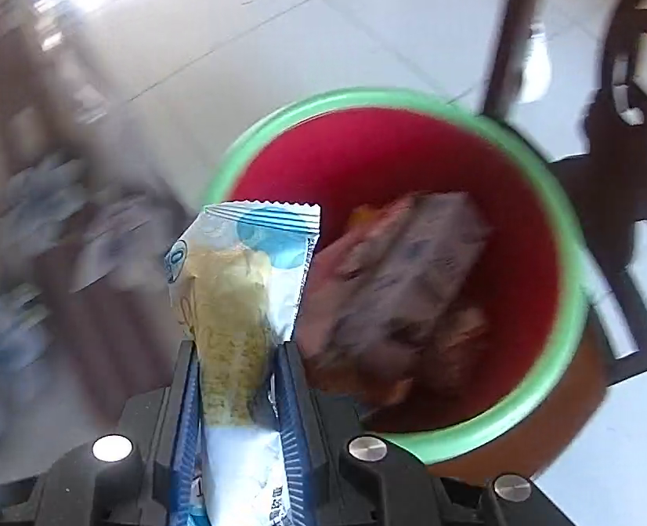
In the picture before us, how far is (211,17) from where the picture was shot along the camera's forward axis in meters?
1.390

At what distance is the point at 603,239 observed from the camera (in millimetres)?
447

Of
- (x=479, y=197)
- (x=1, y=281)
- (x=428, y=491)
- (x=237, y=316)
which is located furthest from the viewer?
(x=479, y=197)

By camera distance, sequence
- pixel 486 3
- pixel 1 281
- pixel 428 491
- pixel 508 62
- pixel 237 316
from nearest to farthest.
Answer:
pixel 428 491 → pixel 237 316 → pixel 1 281 → pixel 508 62 → pixel 486 3

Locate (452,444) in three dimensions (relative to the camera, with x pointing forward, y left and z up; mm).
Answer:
(232, -70, -93)

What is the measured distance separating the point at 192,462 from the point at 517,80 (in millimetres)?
522

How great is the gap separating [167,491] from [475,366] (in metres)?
0.361

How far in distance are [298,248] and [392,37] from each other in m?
1.309

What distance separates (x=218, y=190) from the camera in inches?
11.86

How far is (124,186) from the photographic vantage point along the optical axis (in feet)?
0.785

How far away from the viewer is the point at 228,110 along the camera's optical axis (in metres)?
1.213

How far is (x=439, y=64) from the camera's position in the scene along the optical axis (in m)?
1.202

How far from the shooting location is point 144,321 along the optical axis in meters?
0.202

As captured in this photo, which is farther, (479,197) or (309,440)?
(479,197)

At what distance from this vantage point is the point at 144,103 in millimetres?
1263

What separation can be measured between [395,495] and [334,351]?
294mm

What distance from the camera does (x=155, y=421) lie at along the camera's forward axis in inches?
3.27

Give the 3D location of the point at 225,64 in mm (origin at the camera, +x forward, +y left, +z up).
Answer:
(1284, 269, 571)

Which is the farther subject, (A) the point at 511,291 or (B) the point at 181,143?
(B) the point at 181,143

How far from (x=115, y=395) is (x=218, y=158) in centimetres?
102.3

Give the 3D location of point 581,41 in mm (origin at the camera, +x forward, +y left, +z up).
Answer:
(1199, -815, 640)

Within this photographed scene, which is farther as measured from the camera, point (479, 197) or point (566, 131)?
point (566, 131)

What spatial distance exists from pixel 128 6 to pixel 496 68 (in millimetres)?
1554
